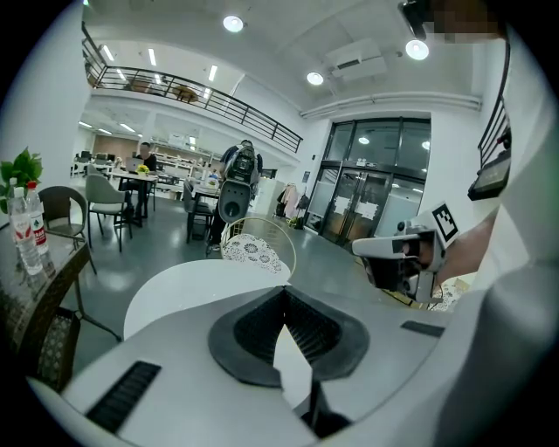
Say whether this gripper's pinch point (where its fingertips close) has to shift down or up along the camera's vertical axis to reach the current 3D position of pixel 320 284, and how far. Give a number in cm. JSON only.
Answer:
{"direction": "down", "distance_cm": 86.9}

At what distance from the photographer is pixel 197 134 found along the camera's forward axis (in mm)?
3427

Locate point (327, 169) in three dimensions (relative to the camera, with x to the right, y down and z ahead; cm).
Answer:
(174.6, -205.9, 469.6)

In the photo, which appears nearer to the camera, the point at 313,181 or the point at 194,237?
the point at 194,237

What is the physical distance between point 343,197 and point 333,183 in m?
0.68

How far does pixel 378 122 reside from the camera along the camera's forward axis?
329.5 cm

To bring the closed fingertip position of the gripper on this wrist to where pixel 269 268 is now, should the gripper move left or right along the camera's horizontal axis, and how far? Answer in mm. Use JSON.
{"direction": "left", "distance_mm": 88}

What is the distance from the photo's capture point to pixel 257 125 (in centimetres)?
416.8

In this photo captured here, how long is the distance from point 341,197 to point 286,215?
2.09 metres

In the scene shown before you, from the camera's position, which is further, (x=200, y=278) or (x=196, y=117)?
(x=196, y=117)

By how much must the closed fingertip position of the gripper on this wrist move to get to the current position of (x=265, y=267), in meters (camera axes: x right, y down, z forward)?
(-0.117, 0.242, 0.739)

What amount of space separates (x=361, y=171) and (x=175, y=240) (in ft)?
16.63

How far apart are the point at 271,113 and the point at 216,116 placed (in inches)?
85.46

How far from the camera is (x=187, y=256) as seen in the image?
55.72 inches

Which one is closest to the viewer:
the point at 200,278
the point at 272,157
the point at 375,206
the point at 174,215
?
the point at 200,278

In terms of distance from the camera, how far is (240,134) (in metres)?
3.77

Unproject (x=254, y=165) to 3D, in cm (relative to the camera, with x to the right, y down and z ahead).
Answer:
(-28.8, -62.3, 133.0)

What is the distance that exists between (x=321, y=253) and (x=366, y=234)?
5.365 ft

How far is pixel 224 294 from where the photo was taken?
14.08 inches

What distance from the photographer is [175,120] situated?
2.61 meters

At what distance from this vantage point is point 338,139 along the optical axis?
4.46 m

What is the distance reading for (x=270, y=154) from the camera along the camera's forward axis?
4778mm

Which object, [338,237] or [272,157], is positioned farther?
[272,157]

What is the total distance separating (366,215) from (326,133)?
355.3 centimetres

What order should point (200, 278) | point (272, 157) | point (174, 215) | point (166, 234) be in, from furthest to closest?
point (272, 157)
point (174, 215)
point (166, 234)
point (200, 278)

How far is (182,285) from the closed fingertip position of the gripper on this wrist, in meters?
0.39

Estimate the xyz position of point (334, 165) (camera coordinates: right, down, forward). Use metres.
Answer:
(1.961, -2.134, 4.416)
